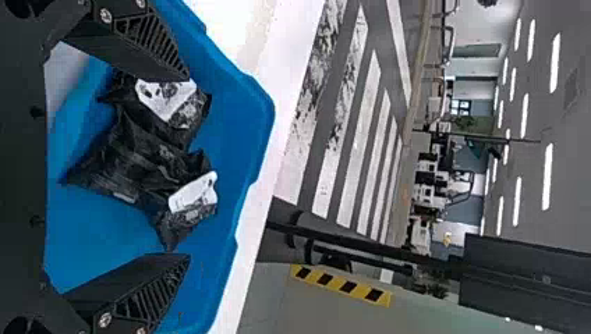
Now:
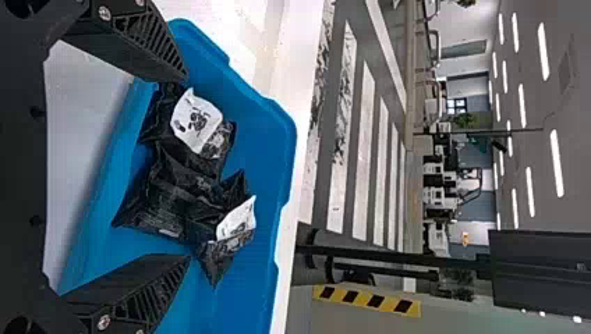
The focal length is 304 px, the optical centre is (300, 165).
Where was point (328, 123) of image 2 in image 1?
[327, 107]
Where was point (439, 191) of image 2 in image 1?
[429, 189]
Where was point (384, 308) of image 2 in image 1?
[355, 294]
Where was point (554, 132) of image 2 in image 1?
[550, 146]
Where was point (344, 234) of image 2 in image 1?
[329, 219]
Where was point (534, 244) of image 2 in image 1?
[506, 252]
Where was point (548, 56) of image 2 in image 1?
[558, 69]
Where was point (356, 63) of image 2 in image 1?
[364, 50]
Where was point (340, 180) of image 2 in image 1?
[332, 166]
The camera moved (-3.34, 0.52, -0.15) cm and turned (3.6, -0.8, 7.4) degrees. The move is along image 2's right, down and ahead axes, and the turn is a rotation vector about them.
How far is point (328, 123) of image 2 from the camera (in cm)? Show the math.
Same point in image 1: (327, 107)
Lens distortion: small
Corrected for the turn = (327, 107) rotated by (-3.6, 0.8, -7.4) degrees = (325, 123)
Parallax in x = 325 - 328 = -3 px, too small to triangulate
Depth by eye ≈ 275.6 cm
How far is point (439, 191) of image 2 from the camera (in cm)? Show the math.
Same point in image 1: (429, 189)
Lens distortion: small
Corrected for the turn = (429, 189) rotated by (-3.6, 0.8, -7.4) degrees = (438, 191)
Parallax in x = 438 - 439 = -1 px, too small to triangulate
Depth by eye ≈ 892.6 cm
